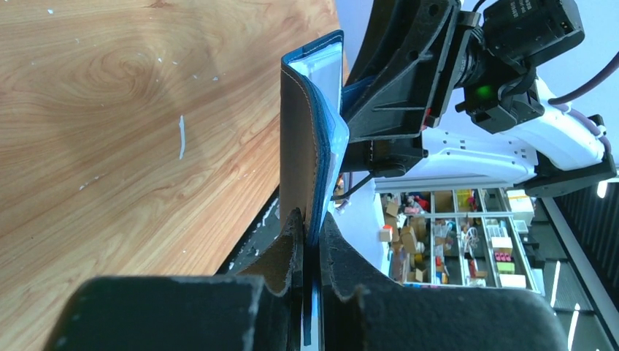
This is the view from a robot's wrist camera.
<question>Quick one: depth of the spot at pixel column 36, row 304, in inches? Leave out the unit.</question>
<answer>6</answer>
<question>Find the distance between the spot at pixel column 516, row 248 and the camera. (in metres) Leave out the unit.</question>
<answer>4.21</answer>
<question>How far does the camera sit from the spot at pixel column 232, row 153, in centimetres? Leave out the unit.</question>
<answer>30</answer>
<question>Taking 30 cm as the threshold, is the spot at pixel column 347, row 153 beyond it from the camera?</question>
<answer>yes</answer>
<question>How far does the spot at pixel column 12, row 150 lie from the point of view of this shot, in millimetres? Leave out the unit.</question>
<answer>144</answer>
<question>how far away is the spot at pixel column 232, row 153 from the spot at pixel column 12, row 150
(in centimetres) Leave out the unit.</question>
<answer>17</answer>
